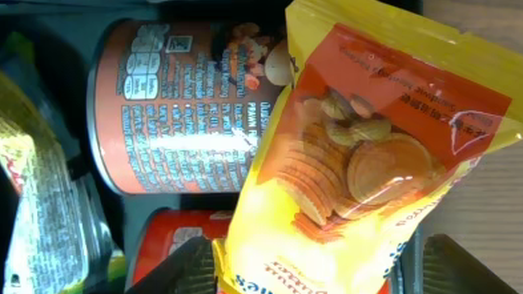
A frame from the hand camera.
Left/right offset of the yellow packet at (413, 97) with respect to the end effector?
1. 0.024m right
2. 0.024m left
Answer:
1.
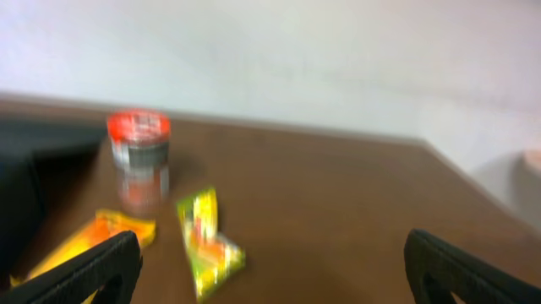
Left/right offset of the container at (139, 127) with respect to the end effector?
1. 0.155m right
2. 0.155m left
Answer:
2.
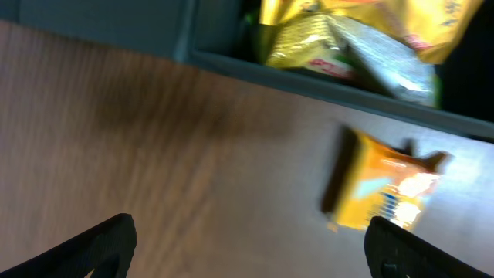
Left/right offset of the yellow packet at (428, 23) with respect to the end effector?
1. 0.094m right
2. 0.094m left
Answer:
1.
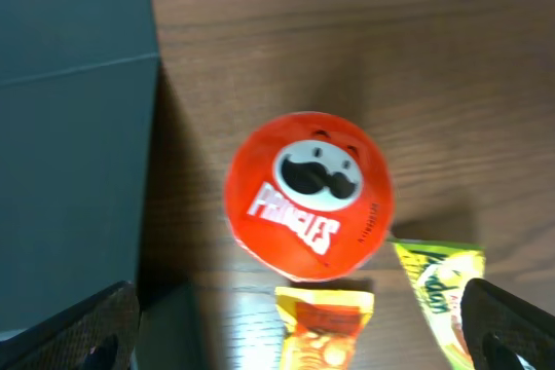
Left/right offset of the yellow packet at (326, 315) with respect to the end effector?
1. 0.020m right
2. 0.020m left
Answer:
1.
